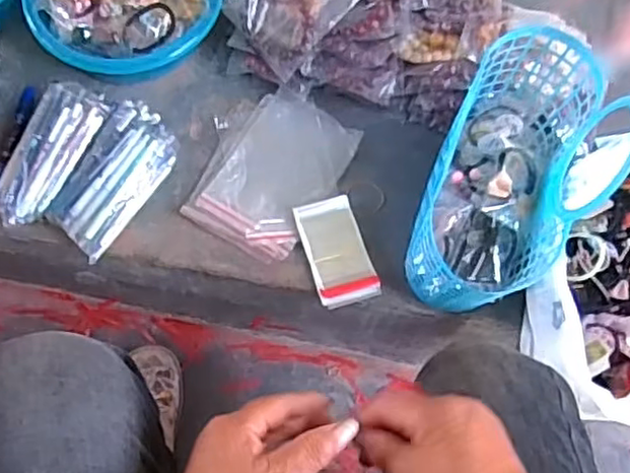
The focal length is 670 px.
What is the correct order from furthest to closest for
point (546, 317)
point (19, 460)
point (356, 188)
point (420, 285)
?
point (356, 188)
point (420, 285)
point (546, 317)
point (19, 460)

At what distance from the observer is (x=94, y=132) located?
741 millimetres

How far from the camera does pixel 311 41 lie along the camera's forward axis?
79.7 centimetres

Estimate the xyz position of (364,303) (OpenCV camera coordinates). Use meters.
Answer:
(0.053, 0.075, 0.733)

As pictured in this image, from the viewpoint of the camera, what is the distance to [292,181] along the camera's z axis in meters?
0.785

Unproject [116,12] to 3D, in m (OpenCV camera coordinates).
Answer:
(-0.227, -0.251, 0.777)

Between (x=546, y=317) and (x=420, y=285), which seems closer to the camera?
(x=546, y=317)

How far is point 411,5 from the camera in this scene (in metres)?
0.798

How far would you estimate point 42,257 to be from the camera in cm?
79.1

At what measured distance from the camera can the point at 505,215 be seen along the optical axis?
688 mm

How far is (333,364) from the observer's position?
88.4 centimetres

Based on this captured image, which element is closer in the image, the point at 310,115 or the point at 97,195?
the point at 97,195

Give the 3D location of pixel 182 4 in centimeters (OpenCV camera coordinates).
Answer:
(-15.2, -26.0, 78.2)

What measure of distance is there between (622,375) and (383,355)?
287 mm

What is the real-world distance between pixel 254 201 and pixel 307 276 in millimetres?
107

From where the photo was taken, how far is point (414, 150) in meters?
0.827

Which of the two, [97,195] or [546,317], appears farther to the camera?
[97,195]

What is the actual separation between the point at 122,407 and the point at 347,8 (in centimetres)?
55.0

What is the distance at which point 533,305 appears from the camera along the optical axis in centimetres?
67.5

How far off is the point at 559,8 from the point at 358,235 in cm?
45.3

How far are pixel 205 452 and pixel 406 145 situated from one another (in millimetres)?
538

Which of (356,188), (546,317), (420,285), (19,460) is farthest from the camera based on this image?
(356,188)

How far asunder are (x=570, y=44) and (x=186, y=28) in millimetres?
410
